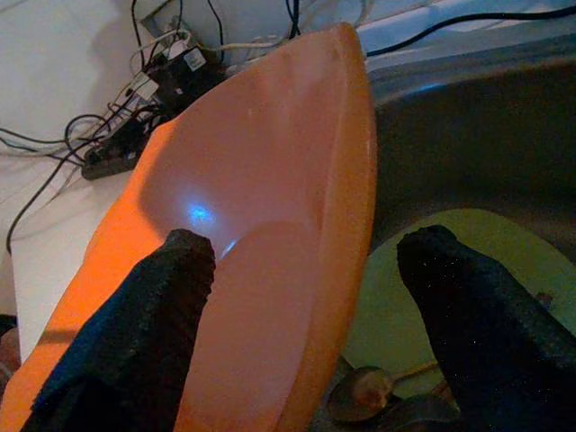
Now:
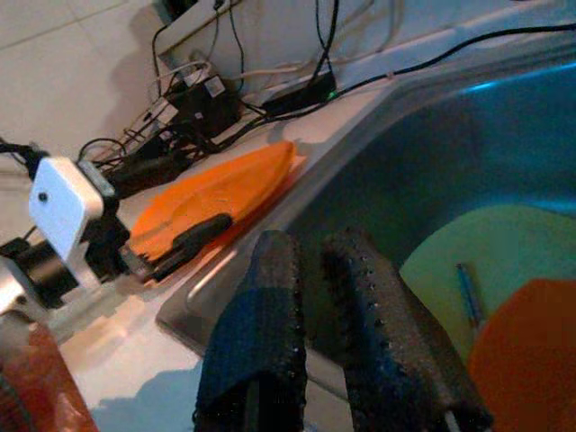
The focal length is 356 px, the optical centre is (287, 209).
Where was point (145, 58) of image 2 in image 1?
[125, 26]
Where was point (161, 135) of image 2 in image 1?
[137, 117]
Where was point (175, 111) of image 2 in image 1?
[156, 86]
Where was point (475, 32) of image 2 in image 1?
[449, 14]
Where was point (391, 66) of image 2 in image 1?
[365, 46]
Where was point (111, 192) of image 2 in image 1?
moved
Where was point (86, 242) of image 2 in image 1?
moved
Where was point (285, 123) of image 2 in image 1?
hidden
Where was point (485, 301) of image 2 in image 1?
hidden
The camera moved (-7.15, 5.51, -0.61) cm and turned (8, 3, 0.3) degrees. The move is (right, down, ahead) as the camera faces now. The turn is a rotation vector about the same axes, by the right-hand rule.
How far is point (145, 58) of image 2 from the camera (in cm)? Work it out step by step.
Same point in image 1: (125, 26)
Lens distortion: small
Corrected for the turn = (125, 26) rotated by (-8, -3, -0.3) degrees = (112, 82)
Disparity in x = 112 - 145 = -33 px
Pixels from centre = 112 - 287 = -175 px
Depth = (focal length × move right - pixels from centre × move ahead) / disparity = (356 × (-7.15) - (-175) × (-0.61)) / (-33) = (-2545.4 - 106.75) / (-33) = -2652.15 / (-33) = 80.4 cm
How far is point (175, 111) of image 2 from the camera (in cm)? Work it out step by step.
Same point in image 1: (156, 86)
Lens distortion: small
Corrected for the turn = (156, 86) rotated by (-8, -3, -0.3) degrees = (139, 138)
Disparity in x = 139 - 175 = -36 px
Pixels from centre = 139 - 287 = -148 px
Depth = (focal length × move right - pixels from centre × move ahead) / disparity = (356 × (-7.15) - (-148) × (-0.61)) / (-36) = (-2545.4 - 90.28) / (-36) = -2635.68 / (-36) = 73.2 cm
